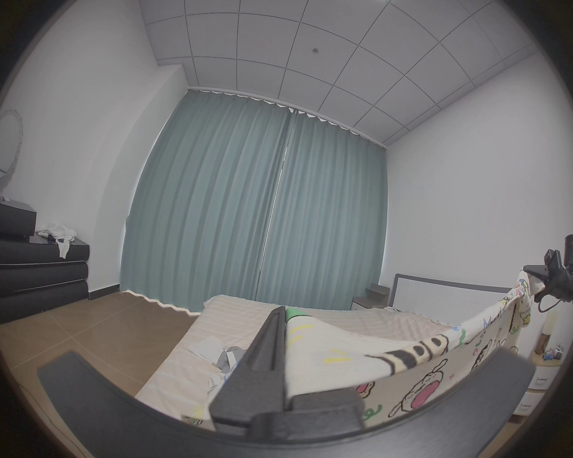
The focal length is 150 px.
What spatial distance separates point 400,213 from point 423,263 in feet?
2.54

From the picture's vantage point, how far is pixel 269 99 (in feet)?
5.88

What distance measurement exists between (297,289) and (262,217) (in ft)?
2.96

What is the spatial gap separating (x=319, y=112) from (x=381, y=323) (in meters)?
2.70

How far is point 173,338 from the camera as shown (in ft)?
3.12

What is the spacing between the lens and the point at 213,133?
163.1cm

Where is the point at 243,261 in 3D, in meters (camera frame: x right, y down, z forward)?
(-0.448, 0.350, 1.587)

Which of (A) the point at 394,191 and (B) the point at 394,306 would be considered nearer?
(B) the point at 394,306

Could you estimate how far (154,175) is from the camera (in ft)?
4.71

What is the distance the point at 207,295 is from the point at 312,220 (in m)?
1.46

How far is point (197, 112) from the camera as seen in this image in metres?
1.60

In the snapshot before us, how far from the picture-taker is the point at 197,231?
1.52 meters

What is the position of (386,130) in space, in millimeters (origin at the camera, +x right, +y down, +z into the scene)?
(1550, -1514, 1869)

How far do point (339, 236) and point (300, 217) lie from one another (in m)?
0.56

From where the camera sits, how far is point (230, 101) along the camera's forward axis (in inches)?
67.48

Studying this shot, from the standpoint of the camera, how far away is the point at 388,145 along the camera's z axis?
7.038 feet

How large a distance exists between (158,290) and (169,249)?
0.52 metres

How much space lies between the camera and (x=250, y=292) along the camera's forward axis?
1.56 meters

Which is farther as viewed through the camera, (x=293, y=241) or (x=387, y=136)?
(x=387, y=136)

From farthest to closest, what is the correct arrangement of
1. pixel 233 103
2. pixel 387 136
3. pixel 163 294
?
pixel 387 136
pixel 233 103
pixel 163 294

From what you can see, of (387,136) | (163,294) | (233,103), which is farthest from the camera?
(387,136)

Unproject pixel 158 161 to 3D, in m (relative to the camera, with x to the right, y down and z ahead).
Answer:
(-1.556, -0.822, 1.453)
